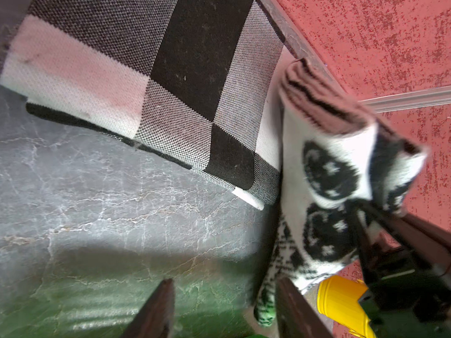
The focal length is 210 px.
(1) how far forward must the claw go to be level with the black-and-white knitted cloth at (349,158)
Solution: 117mm forward.
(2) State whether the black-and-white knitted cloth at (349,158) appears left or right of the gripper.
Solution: Hmm, right.
